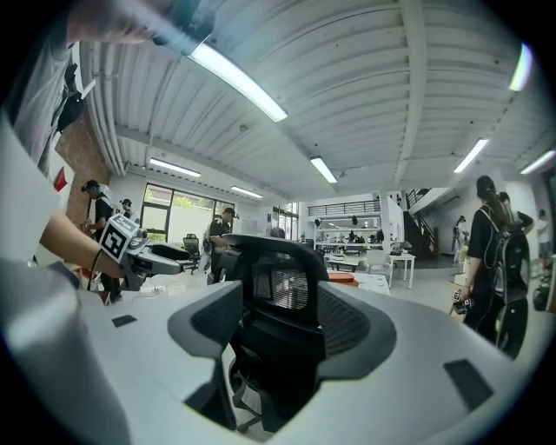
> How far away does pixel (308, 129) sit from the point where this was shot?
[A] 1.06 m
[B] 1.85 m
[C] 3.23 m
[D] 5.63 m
B
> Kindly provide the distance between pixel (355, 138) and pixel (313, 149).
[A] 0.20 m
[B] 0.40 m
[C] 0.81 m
C
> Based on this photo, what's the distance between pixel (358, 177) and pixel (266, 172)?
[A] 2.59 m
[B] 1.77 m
A
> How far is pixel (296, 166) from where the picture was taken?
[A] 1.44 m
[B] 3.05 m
B
